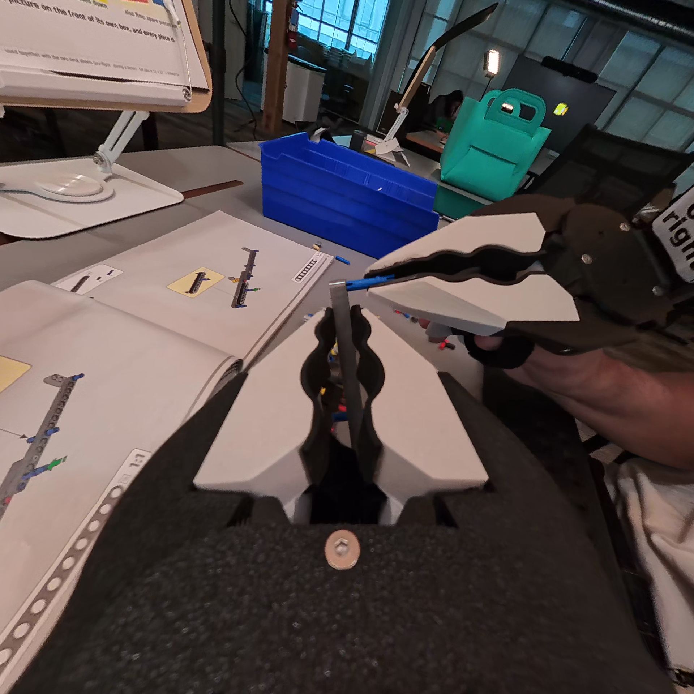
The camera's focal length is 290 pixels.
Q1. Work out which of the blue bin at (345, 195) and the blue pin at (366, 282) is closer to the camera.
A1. The blue pin.

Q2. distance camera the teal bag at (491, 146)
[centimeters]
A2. ~106.3 centimetres.

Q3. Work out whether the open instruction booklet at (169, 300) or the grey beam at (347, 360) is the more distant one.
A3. The open instruction booklet.

